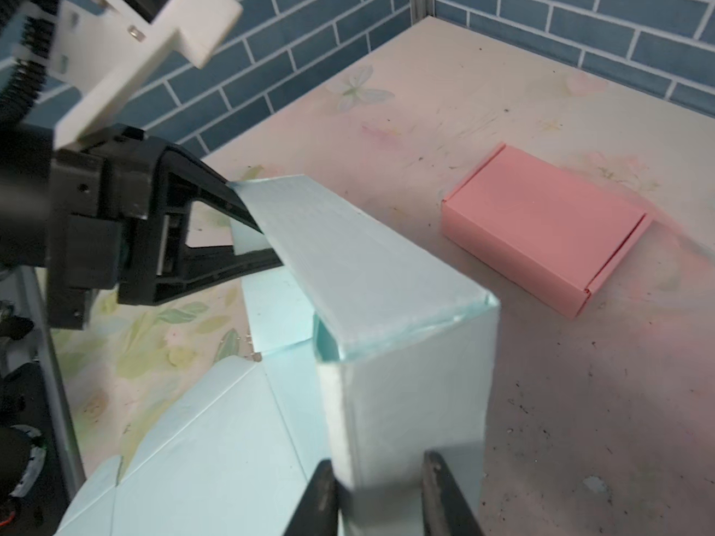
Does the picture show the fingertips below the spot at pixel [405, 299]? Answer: Yes.
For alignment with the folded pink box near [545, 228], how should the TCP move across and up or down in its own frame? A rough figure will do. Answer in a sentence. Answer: You'd move 16 centimeters right and 3 centimeters down.
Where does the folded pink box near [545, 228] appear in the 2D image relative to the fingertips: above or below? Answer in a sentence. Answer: In the 2D image, the folded pink box near [545, 228] is above the fingertips.
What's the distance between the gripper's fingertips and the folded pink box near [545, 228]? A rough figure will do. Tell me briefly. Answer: Something like 29 centimeters.
